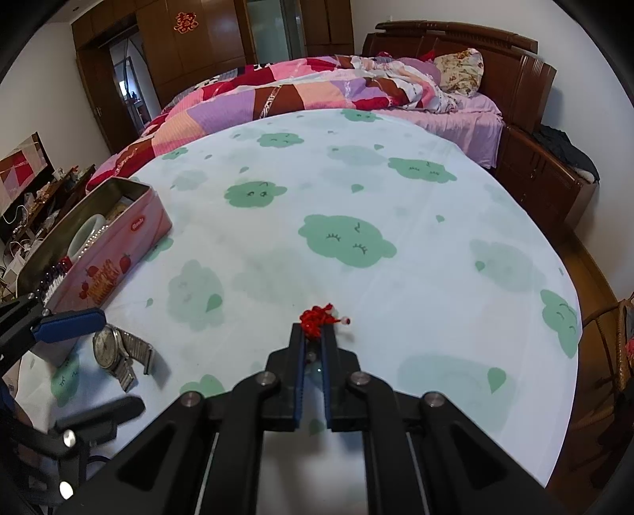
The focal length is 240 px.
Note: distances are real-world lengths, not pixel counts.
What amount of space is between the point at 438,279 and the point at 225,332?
0.136m

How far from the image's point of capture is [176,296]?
0.158 metres

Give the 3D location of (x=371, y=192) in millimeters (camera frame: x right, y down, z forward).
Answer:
(54, -67, 197)

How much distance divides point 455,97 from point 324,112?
1073 millimetres

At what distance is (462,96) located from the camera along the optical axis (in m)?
0.836

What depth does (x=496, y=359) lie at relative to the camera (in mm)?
97

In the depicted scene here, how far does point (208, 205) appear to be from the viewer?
0.223 meters

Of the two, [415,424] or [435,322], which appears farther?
[435,322]

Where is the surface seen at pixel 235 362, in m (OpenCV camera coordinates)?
(-0.041, 0.051, 0.124)

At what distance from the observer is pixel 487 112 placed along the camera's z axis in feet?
2.657

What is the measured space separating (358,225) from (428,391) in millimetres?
123

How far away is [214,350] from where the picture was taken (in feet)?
0.426

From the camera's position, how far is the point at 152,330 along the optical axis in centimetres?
14.1

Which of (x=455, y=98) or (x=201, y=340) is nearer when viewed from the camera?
(x=201, y=340)

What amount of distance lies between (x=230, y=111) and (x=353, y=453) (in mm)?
919

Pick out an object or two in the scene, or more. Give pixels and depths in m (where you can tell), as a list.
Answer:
- pale cloth (396, 190): 0.195 m
- red-cord trinket (317, 315)
- pink tin (115, 246): 0.161 m
- bed (317, 87): 0.755 m

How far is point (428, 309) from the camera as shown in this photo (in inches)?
5.01

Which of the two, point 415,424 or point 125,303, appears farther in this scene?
point 125,303
